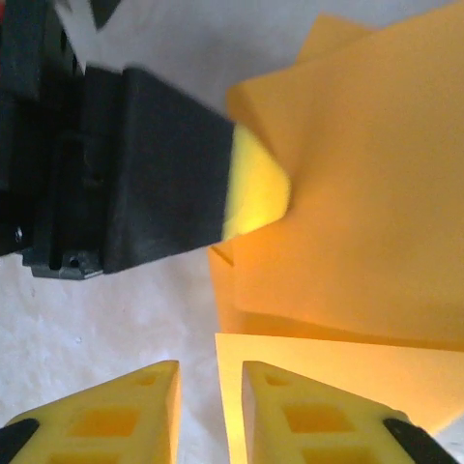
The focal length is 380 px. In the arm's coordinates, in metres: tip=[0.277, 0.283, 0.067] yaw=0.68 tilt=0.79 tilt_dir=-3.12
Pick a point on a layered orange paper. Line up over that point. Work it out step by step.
Layered orange paper: pixel (391, 123)
Where the gripper would land: (311, 332)
Gap right in the picture ≈ 0.028 m
Gap up in the picture ≈ 0.071 m
Picture right, in the arm's axes = (cos(yaw), sin(yaw)) = (cos(0.68), sin(0.68)) = (0.778, 0.629)
Picture up, in the arm's axes = (-sin(yaw), cos(yaw)) = (-0.629, 0.778)
Move = gap right × picture right + gap up × picture up = 0.028 × (0.778, 0.629) + 0.071 × (-0.629, 0.778) = (-0.023, 0.073) m
New position = tip + move = (0.277, 0.283) + (-0.023, 0.073) = (0.254, 0.356) m
Distance to move = √((-0.023)² + 0.073²) = 0.077 m
Lined up before moving (within 0.02 m)? 0.077 ≥ 0.02, so no
